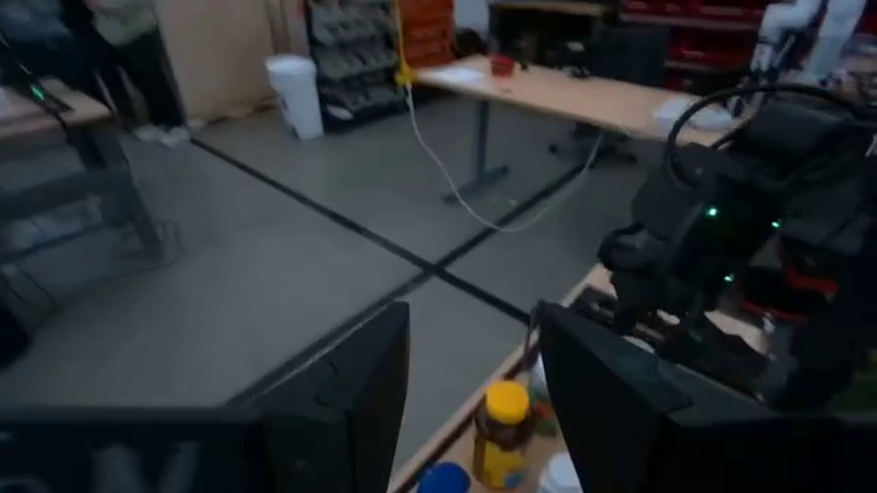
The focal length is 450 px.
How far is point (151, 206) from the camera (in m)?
2.949
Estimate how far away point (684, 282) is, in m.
0.376
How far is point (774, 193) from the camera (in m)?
0.341
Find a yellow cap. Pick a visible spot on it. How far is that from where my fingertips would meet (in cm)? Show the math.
Where the fingertips would meet: at (482, 328), depth ≈ 11.0 cm
Yellow cap: at (507, 392), depth ≈ 50.0 cm
Forward = object depth − fingertip depth = 50.0 − 11.0 = 39.0 cm
Right of the fingertips ≈ 6.5 cm
Down from the fingertips ≈ 14.1 cm
Straight-line distance = √(forward² + right² + down²) = √(39.0² + 6.5² + 14.1²) = 42.0 cm
